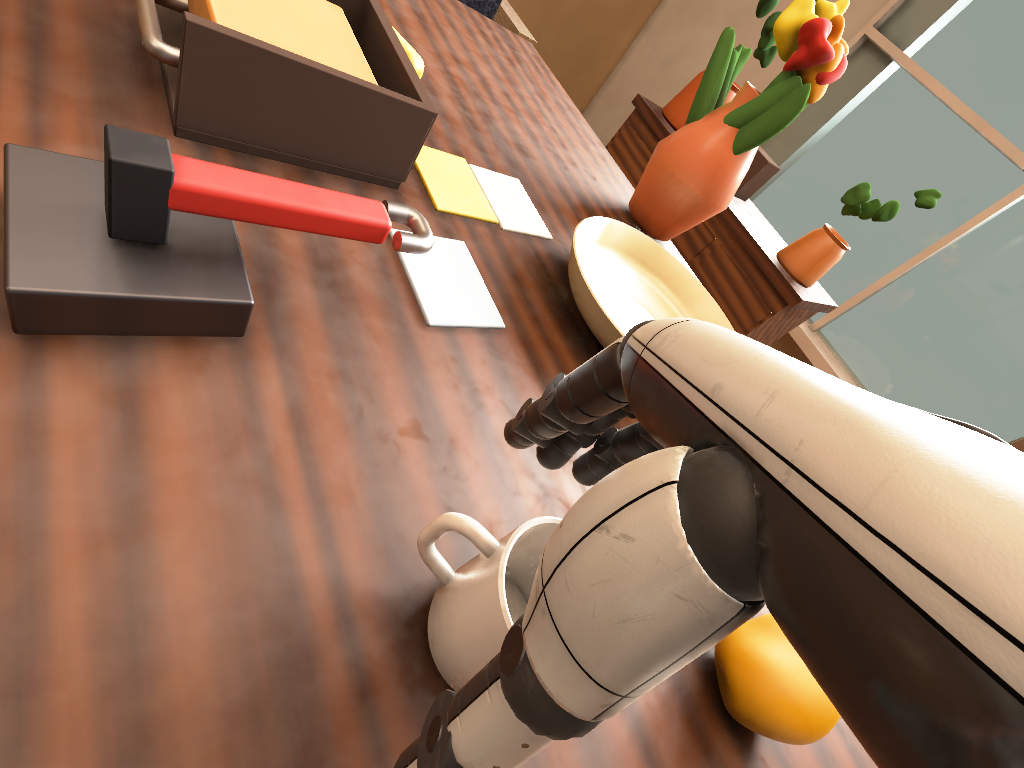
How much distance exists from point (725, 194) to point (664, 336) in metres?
0.86

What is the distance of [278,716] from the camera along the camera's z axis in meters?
0.25

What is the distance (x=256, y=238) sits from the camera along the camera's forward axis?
414 millimetres

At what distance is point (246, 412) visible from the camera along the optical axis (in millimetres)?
327

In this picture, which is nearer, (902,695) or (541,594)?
(902,695)

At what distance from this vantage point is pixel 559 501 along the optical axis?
43.9 centimetres

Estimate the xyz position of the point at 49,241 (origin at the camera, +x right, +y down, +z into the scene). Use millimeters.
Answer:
(-266, -82, 278)

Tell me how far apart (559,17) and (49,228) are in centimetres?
355.9

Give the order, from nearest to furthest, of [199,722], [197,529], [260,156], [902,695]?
1. [902,695]
2. [199,722]
3. [197,529]
4. [260,156]

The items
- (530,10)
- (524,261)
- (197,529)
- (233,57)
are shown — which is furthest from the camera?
(530,10)

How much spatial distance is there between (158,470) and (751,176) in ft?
6.79

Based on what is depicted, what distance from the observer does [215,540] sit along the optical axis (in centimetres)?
27.6

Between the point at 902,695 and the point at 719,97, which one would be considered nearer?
the point at 902,695

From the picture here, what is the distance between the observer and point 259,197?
1.039 feet

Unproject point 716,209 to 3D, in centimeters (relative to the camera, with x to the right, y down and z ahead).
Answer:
(37.3, -31.8, 88.1)

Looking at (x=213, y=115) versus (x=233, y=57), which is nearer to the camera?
(x=233, y=57)

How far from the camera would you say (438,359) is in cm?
45.4

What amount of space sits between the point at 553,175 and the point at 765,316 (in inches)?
44.89

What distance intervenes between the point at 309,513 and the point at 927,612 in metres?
0.32

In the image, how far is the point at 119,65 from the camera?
43.7 centimetres

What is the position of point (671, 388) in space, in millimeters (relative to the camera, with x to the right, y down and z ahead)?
(42, 1, 127)

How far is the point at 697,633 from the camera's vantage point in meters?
0.10

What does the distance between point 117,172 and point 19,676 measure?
25.0 centimetres
